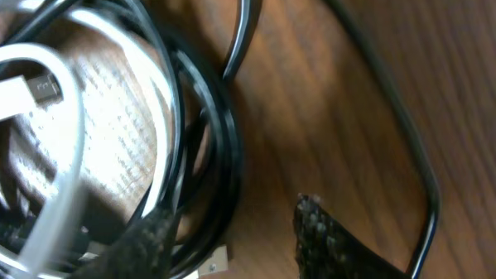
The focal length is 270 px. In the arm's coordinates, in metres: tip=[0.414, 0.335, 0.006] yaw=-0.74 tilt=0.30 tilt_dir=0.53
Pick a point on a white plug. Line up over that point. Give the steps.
White plug: at (3, 97)
Spot straight below the gripper: (226, 217)
Gap right in the image ≈ -0.074 m
Gap up in the image ≈ 0.045 m
Image right, in the arm's axes = (cos(yaw), sin(yaw)) = (cos(-0.74), sin(-0.74)) = (0.738, -0.674)
Image up, in the arm's axes = (-sin(yaw), cos(yaw)) = (0.674, 0.738)
Move = gap right · image right + gap up · image up = -0.074 · (0.738, -0.674) + 0.045 · (0.674, 0.738) = (-0.024, 0.083) m
New position = tip + move = (0.414, 0.335) + (-0.024, 0.083) = (0.390, 0.418) m
Distance to move = √((-0.024)² + 0.083²) = 0.086 m
Lined up to begin with (within 0.02 m)? 0.086 ≥ 0.02, so no
